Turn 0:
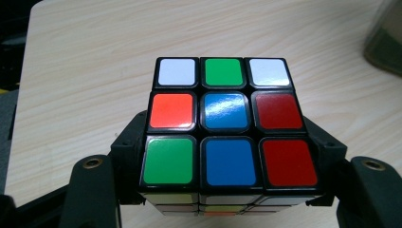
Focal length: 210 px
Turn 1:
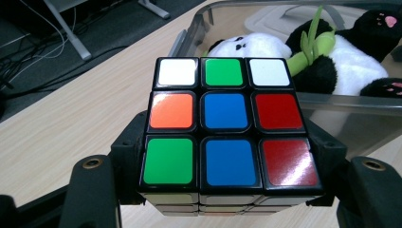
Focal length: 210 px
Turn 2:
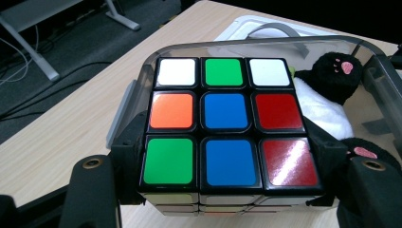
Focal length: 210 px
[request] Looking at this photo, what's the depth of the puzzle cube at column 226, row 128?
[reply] 7.3 centimeters
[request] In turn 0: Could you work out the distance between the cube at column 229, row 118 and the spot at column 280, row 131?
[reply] 1.8 centimeters
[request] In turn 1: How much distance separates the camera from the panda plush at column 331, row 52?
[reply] 20.8 centimeters
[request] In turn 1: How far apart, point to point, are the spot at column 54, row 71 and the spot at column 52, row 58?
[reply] 19.5 centimeters
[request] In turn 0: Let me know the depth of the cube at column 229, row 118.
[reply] 7.3 centimeters
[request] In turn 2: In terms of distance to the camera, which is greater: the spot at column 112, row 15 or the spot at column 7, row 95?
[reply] the spot at column 112, row 15
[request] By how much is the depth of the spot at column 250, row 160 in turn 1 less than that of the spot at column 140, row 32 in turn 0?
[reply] 20.7 centimeters
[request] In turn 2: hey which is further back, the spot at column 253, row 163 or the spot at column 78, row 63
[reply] the spot at column 78, row 63
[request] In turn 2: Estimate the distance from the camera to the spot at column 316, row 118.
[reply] 18.3 centimeters
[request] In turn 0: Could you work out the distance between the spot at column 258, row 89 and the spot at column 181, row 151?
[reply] 3.8 centimeters
